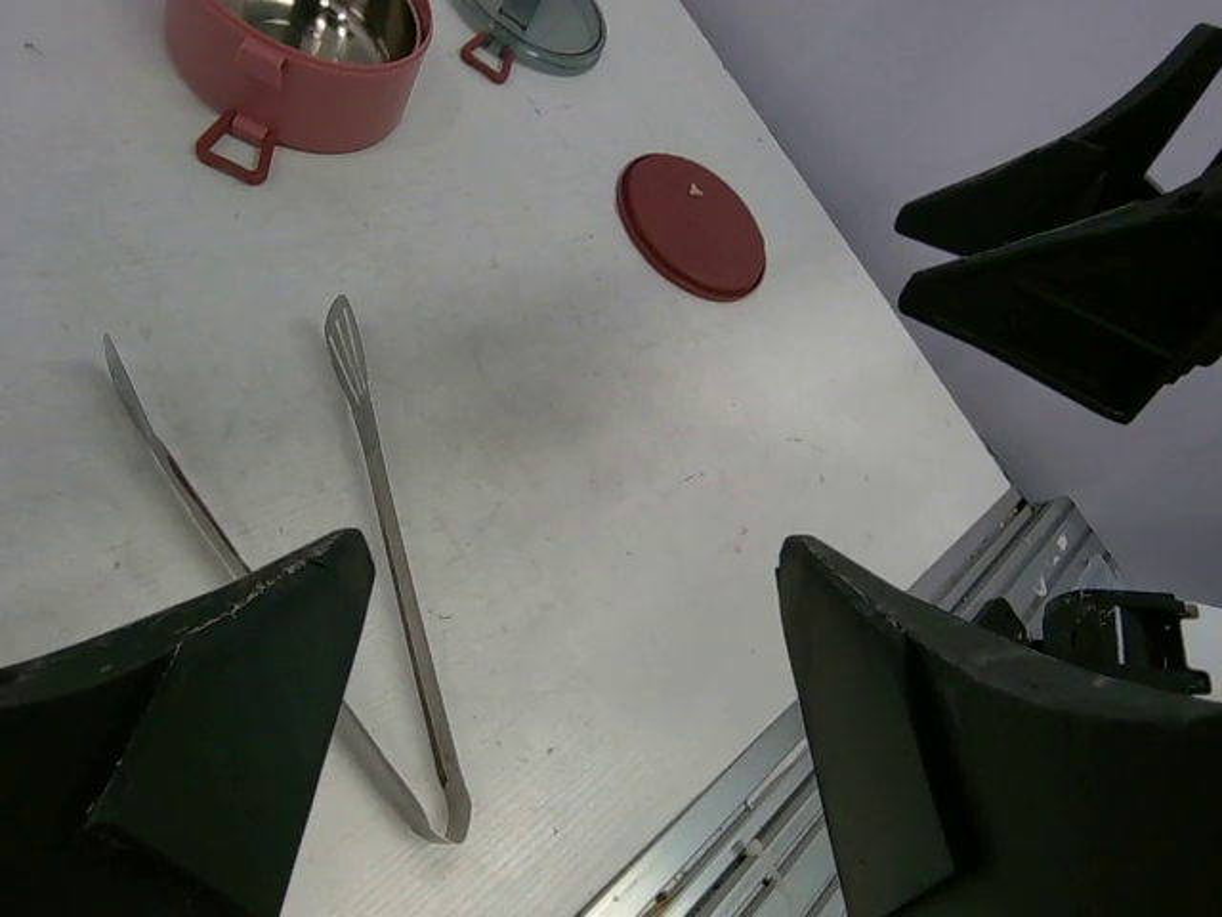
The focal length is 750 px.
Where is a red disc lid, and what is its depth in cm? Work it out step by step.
Pixel: (684, 218)
Opposite edges: (629, 164), (753, 289)
Size in pixels = sqrt((753 - 629)**2 + (289 - 164)**2) = 176 px
Real size ~ 14.1 cm
Depth = focal length * real size / size in pixels = 750 * 14.1 / 176 = 60.1 cm
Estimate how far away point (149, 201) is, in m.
0.40
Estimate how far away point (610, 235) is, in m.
0.56
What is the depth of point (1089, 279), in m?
0.23
